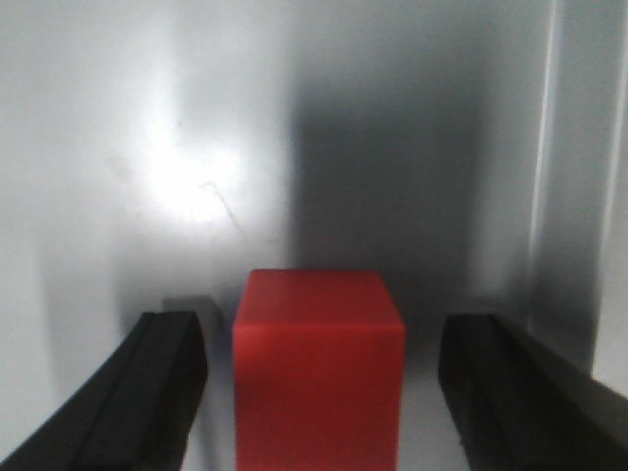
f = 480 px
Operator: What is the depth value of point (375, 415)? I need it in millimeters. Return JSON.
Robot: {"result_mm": 104}
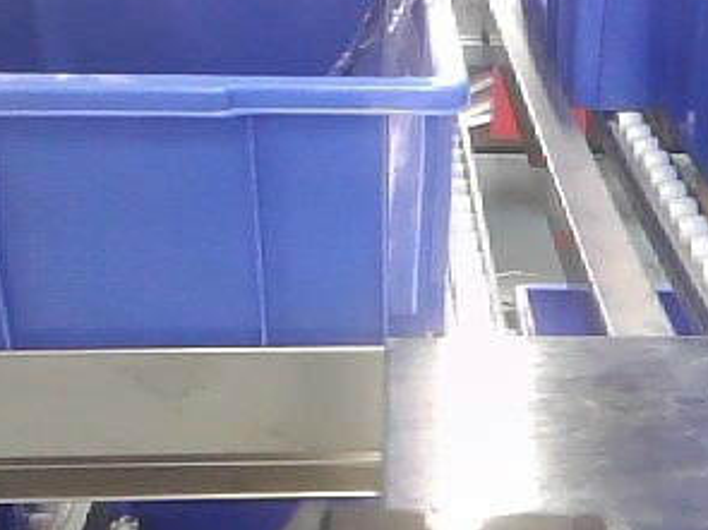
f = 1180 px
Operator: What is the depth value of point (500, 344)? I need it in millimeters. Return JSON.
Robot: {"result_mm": 609}
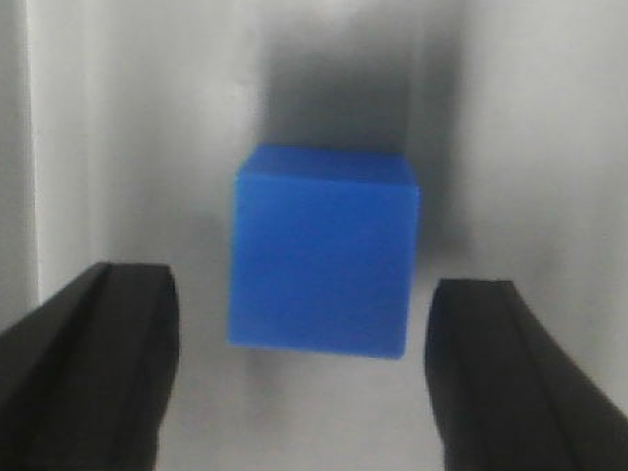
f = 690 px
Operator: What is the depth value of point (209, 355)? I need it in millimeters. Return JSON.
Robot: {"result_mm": 178}
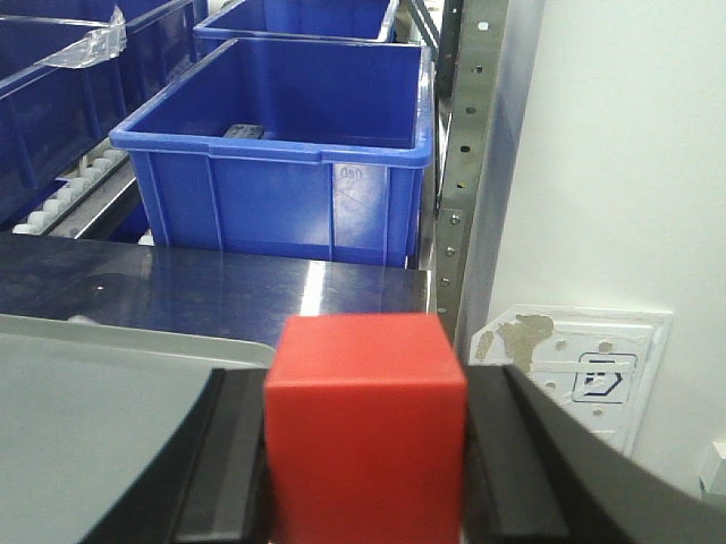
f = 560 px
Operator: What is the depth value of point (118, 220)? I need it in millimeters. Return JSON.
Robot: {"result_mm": 772}
